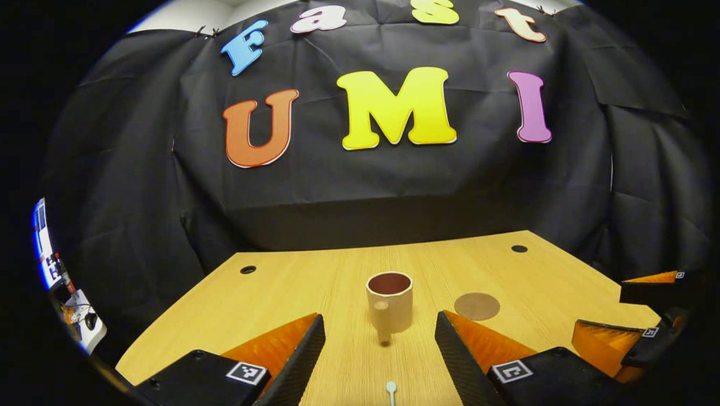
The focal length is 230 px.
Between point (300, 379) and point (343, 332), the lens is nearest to point (300, 379).
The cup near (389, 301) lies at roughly 26.8 cm from the camera.
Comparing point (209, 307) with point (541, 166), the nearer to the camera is point (209, 307).
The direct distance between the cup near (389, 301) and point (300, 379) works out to 20.8 cm.
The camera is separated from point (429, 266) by 47.2 cm.
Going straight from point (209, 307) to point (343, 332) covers 30.4 cm.
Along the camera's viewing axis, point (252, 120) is 62.7 cm out.
